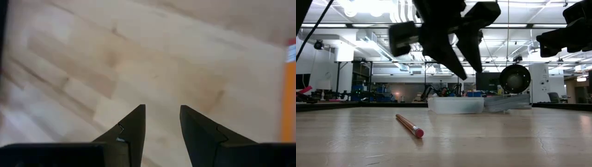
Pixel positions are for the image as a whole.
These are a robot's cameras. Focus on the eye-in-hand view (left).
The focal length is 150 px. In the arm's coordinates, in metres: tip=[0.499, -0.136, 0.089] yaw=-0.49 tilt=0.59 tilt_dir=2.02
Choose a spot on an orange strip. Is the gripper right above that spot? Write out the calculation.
Orange strip: at (288, 97)
Where the gripper would land: (188, 100)
Gap right in the picture ≈ 0.091 m
Gap up in the picture ≈ 0.006 m
Picture right, in the arm's axes = (cos(yaw), sin(yaw)) = (cos(-0.49), sin(-0.49)) = (0.882, -0.471)
Picture up, in the arm's axes = (-sin(yaw), cos(yaw)) = (0.471, 0.882)
Move = gap right × picture right + gap up × picture up = 0.091 × (0.882, -0.471) + 0.006 × (0.471, 0.882) = (0.083, -0.038) m
New position = tip + move = (0.499, -0.136) + (0.083, -0.038) = (0.582, -0.174) m
Length of the move = √(0.083² + (-0.038)²) = 0.091 m
Lined up (within 0.02 m)? 0.091 ≥ 0.02, so no
